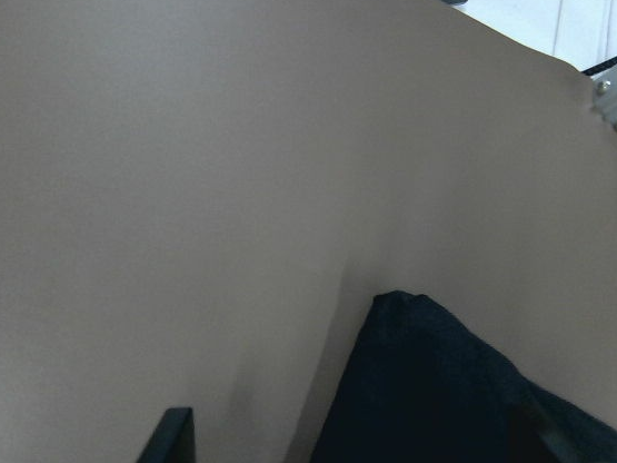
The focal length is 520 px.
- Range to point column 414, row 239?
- 25.1 cm
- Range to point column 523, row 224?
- 27.4 cm
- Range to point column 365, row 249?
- 24.1 cm
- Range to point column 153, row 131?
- 22.6 cm
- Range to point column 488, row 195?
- 27.3 cm
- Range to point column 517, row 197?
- 27.8 cm
